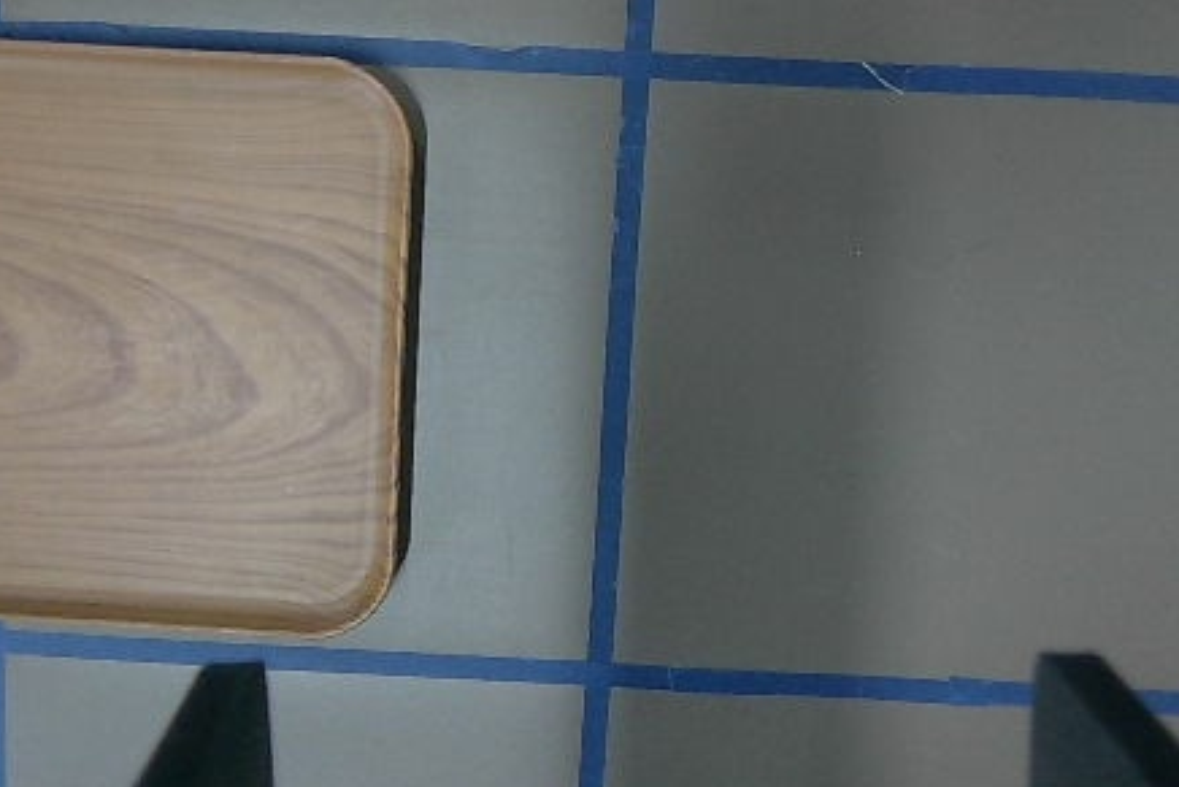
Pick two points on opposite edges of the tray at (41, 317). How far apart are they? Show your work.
Real size ≈ 22.6 cm
Edges: (16, 611), (51, 44)
Apparent size = √((51 - 16)² + (611 - 44)²) = 568 px
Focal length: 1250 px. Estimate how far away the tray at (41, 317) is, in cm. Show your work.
Depth = focal length × real size / apparent size = 1250 × 22.6 / 568 = 49.7 cm
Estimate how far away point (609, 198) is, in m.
0.478
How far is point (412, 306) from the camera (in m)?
0.483
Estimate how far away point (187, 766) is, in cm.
12.3
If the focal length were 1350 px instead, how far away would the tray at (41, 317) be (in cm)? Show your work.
Depth = focal length × real size / apparent size = 1350 × 22.6 / 568 = 53.7 cm
